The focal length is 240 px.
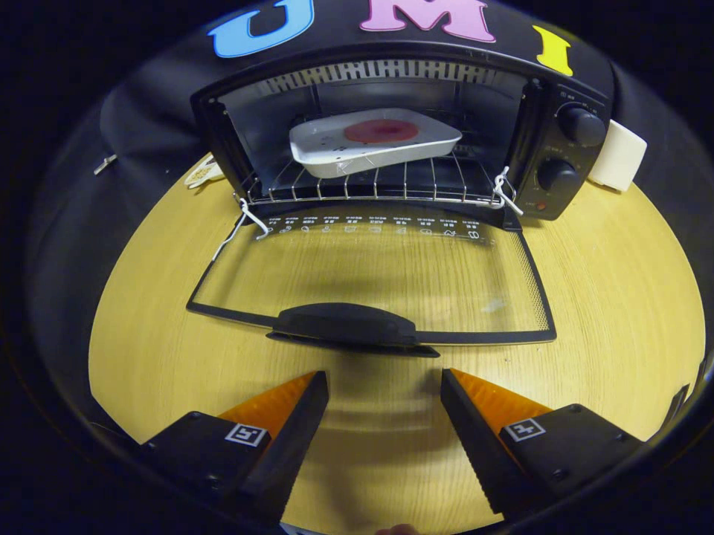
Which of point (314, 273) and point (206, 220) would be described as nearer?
point (314, 273)

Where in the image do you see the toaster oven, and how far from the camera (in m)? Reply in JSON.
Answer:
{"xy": [386, 134], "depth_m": 0.208}

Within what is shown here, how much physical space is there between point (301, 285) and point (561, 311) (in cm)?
23.6

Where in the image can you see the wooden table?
(609, 297)

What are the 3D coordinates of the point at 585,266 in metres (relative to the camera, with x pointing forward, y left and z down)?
(0.174, -0.241, -0.005)

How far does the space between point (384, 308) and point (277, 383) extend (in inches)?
4.38

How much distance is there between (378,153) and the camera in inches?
6.72

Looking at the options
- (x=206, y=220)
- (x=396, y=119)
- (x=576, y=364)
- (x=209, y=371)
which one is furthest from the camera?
(x=206, y=220)

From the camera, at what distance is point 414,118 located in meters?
0.226

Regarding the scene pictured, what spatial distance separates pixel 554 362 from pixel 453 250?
148mm

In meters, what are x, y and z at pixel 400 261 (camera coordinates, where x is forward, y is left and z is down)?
(0.214, -0.038, -0.007)

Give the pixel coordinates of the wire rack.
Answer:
(378,186)

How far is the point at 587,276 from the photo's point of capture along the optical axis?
0.167m

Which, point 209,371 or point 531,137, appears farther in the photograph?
point 209,371

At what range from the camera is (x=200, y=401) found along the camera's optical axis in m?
0.156

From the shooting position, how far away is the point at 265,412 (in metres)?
0.091

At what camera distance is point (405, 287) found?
0.646 feet

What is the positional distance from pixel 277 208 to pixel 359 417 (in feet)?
0.749

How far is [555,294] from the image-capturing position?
0.542ft

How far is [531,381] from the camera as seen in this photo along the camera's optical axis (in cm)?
12.7
